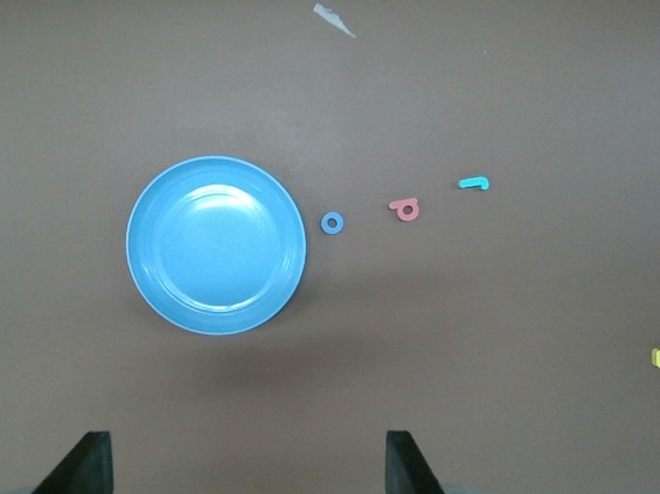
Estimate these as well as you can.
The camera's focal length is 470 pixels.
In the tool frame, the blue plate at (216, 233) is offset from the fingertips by 2.4 in to the left, 2.6 in up and 14.6 in forward.
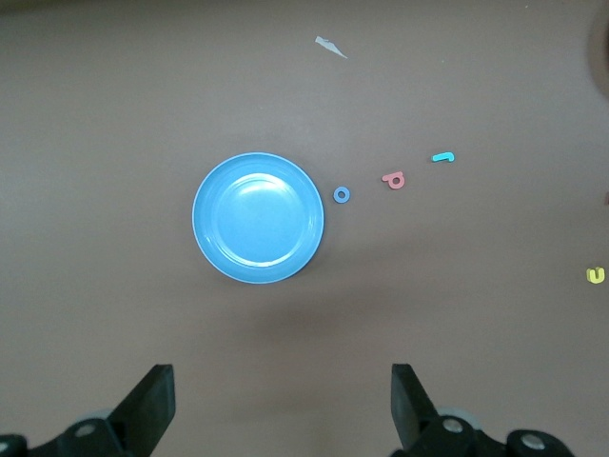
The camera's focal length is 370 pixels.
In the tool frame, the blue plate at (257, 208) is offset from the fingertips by 2.7 in to the left, 2.5 in up and 16.3 in forward.
